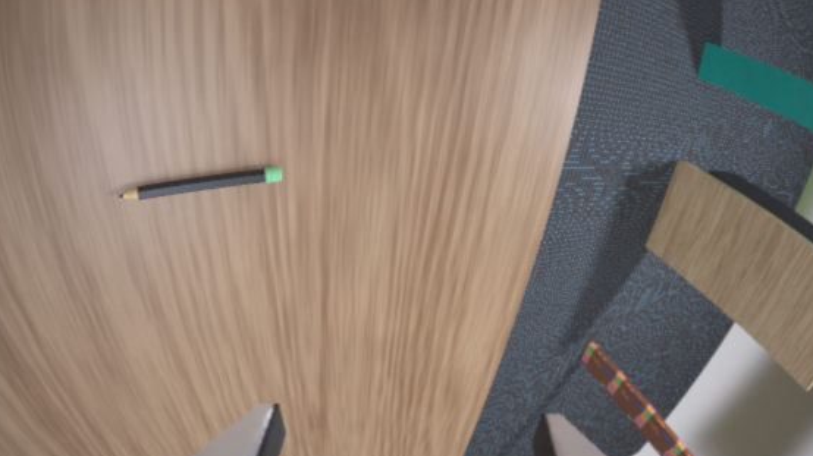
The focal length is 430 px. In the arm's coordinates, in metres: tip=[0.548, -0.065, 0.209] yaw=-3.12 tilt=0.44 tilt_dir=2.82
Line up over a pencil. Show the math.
Pencil: at (204, 184)
Where the gripper would land: (281, 138)
Error right in the image ≈ -0.053 m
Error up in the image ≈ -0.018 m
Image right, in the arm's axes = (cos(yaw), sin(yaw)) = (cos(-3.12), sin(-3.12)) = (-1.000, -0.022)
Image up, in the arm's axes = (-sin(yaw), cos(yaw)) = (0.022, -1.000)
Move = error right × image right + error up × image up = -0.053 × (-1.000, -0.022) + (-0.018) × (0.022, -1.000) = (0.053, 0.019) m
Goal = tip + move = (0.548, -0.065) + (0.053, 0.019) = (0.601, -0.046) m
Distance to move = √(0.053² + 0.019²) = 0.056 m
Lined up already (within 0.02 m)? 0.056 ≥ 0.02, so no
